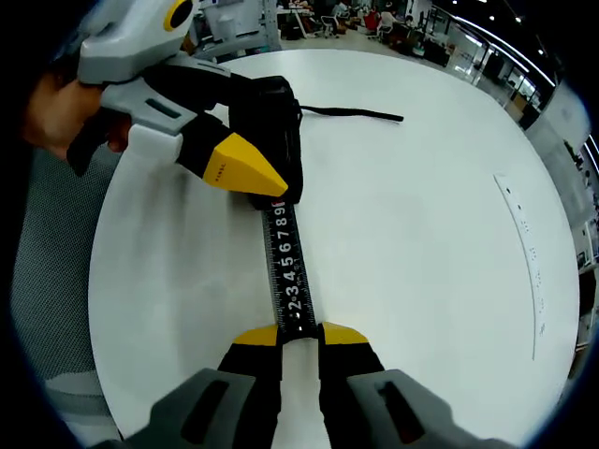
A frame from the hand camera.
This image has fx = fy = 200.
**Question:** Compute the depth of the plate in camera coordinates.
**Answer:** I don't see a plate.

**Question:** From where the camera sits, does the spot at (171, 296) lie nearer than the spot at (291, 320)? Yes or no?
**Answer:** No

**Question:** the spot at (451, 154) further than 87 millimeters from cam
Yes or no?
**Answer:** Yes

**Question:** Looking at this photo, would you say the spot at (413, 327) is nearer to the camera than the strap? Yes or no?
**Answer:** Yes

